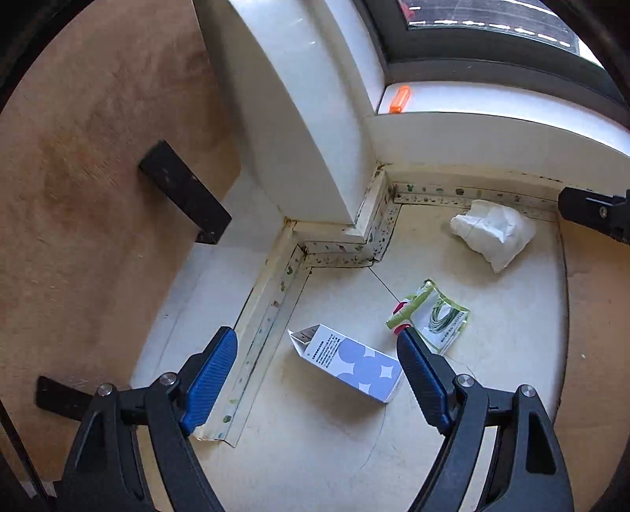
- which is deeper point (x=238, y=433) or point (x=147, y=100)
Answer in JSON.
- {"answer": "point (x=238, y=433)"}
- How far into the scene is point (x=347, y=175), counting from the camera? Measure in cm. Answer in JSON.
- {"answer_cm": 22.2}
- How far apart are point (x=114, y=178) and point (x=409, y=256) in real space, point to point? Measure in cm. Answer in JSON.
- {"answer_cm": 26.3}
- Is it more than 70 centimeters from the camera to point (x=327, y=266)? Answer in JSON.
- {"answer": false}
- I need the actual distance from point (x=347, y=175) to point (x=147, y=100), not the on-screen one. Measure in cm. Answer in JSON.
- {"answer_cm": 18.5}
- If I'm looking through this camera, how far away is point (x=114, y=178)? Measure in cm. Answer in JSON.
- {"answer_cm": 8.3}
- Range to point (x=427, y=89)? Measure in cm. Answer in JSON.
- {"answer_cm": 21.7}
